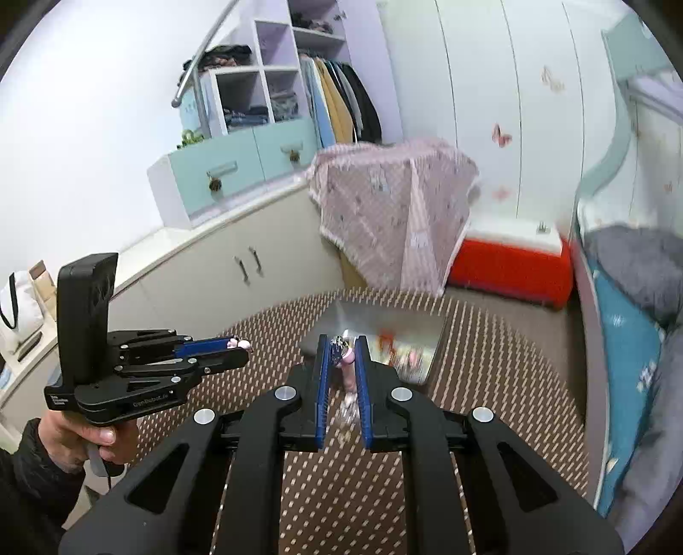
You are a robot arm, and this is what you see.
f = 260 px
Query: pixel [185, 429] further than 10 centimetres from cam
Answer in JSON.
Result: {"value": false}
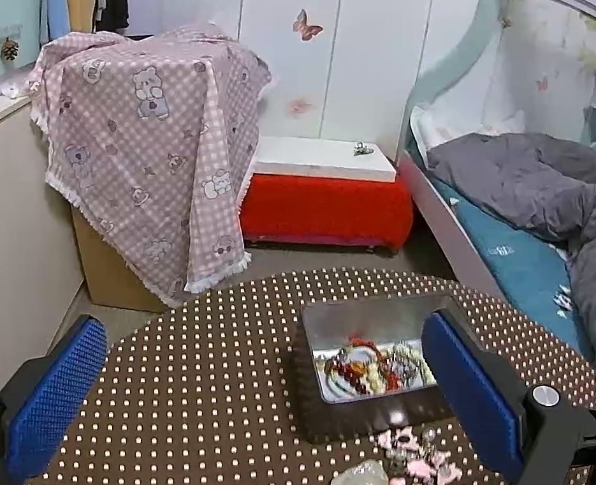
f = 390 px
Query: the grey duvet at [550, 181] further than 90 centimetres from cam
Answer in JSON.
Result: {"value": true}
